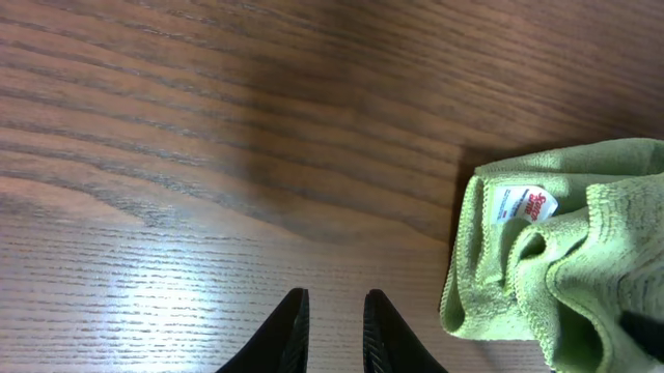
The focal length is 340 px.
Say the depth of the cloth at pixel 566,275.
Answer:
Its depth is about 6.8 inches.
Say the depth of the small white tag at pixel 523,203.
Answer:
Its depth is about 6.6 inches.
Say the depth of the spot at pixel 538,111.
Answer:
Its depth is about 7.8 inches.
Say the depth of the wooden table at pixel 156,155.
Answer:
Its depth is about 6.0 inches.
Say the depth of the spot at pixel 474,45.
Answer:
Its depth is about 7.2 inches.
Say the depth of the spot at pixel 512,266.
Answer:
Its depth is about 6.7 inches.
